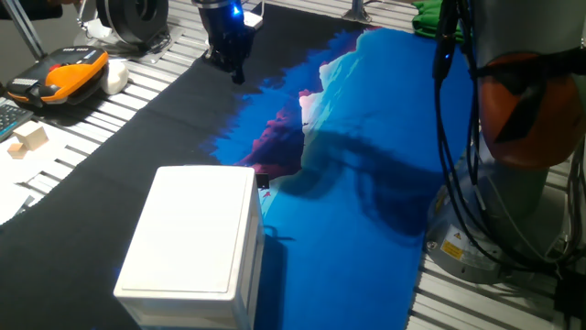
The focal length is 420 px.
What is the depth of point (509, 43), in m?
0.469
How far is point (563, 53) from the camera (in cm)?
44.6
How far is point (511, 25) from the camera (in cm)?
46.2
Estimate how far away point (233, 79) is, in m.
0.813
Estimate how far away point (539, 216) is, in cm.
64.9
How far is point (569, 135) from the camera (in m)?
0.471
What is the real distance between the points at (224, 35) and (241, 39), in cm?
3.9
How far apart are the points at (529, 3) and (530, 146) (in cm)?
15.8
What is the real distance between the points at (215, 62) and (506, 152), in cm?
48.9
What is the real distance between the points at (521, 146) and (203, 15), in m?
0.522
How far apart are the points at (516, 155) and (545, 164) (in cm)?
3.2
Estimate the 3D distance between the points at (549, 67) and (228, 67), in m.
0.516
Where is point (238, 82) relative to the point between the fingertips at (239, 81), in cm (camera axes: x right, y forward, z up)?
0.0, -1.4, -0.5
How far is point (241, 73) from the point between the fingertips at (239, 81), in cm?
1.8
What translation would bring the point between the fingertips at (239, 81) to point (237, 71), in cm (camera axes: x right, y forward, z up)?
0.1, -3.3, 1.3
